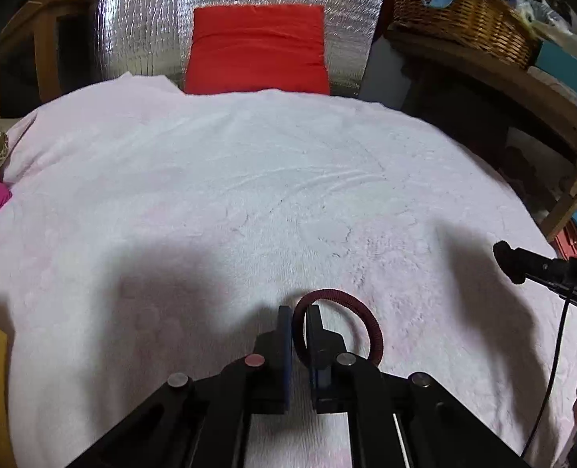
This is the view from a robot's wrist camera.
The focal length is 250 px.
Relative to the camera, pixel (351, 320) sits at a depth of 0.140 metres.
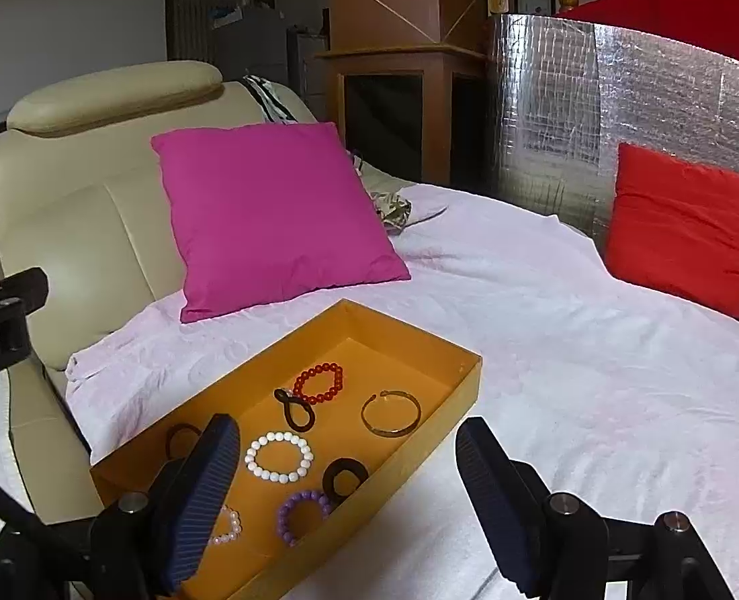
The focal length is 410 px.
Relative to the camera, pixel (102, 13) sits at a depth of 2.687 metres.
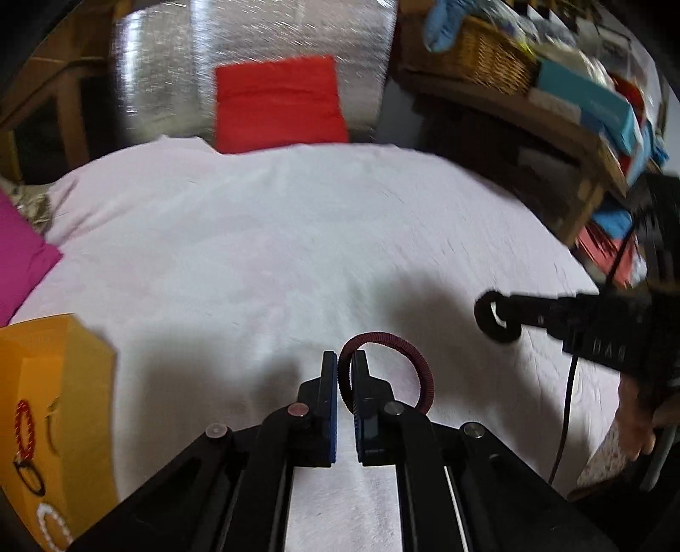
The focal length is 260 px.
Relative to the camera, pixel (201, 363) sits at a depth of 0.182 metres.
